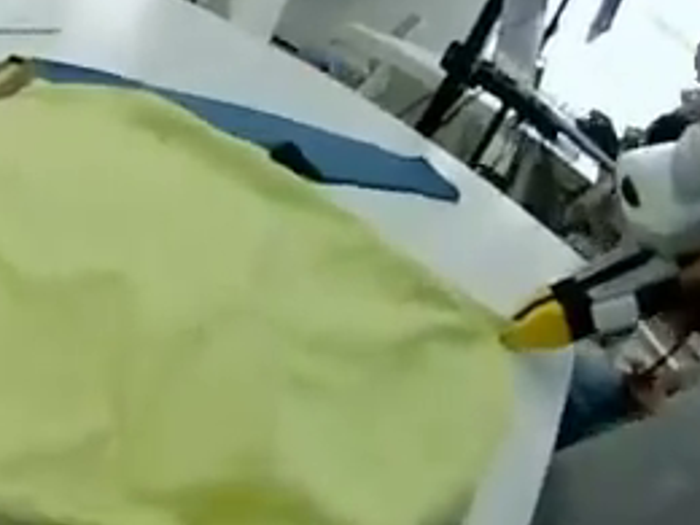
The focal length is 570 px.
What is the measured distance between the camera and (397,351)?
29.8 cm

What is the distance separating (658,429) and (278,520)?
238 mm

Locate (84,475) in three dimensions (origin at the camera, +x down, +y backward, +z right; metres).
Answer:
(0.062, -0.144, -0.075)

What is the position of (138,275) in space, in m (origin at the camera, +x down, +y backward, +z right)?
(0.005, -0.229, -0.089)

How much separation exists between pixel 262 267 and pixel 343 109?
486mm

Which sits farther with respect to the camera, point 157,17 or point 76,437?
point 157,17

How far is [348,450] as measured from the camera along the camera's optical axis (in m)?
0.214

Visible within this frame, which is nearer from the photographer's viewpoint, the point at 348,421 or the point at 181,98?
the point at 348,421

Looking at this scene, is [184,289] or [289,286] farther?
[289,286]

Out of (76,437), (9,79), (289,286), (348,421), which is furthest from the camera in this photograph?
(9,79)

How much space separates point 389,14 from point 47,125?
5.082 meters

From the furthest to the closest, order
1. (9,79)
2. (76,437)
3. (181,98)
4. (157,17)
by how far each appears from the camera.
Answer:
(157,17)
(181,98)
(9,79)
(76,437)

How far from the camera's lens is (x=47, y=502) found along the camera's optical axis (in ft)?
0.425

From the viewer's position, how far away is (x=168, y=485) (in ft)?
0.506

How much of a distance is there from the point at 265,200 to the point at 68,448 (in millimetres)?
242

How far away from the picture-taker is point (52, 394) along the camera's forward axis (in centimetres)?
15.9

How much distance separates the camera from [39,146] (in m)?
0.288

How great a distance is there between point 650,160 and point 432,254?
195mm

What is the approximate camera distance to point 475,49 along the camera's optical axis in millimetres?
985

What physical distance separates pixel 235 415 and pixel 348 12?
5.379 metres

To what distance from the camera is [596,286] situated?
37.0 centimetres

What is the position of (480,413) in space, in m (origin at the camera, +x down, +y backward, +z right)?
(0.078, -0.297, 0.074)

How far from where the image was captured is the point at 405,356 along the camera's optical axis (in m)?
0.299
